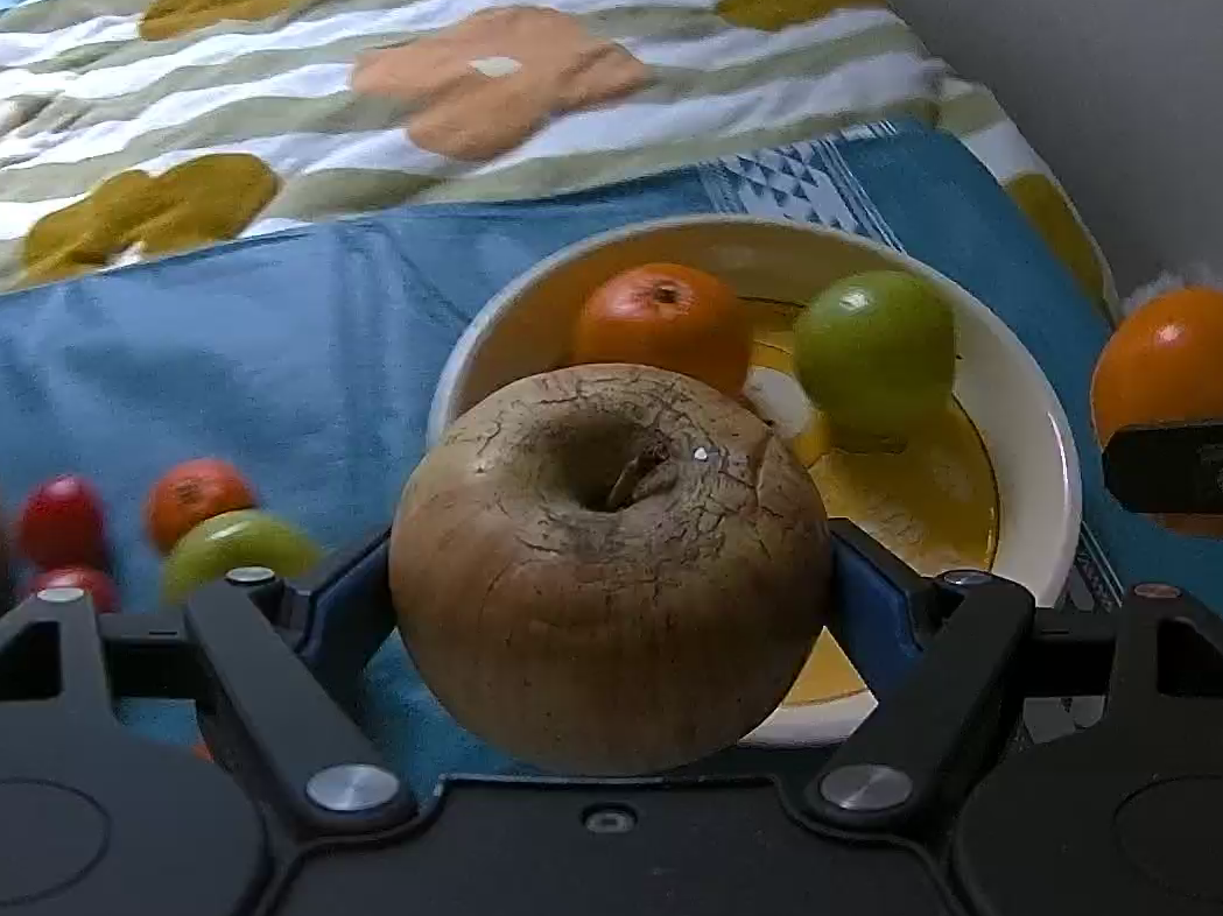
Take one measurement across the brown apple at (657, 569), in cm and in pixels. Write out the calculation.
True span: about 6.4 cm
Endpoints: (388, 569), (831, 569)
Apparent span = 831 - 388 = 443 px
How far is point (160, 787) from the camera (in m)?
0.06
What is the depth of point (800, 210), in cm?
38.7
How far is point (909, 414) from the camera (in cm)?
26.6
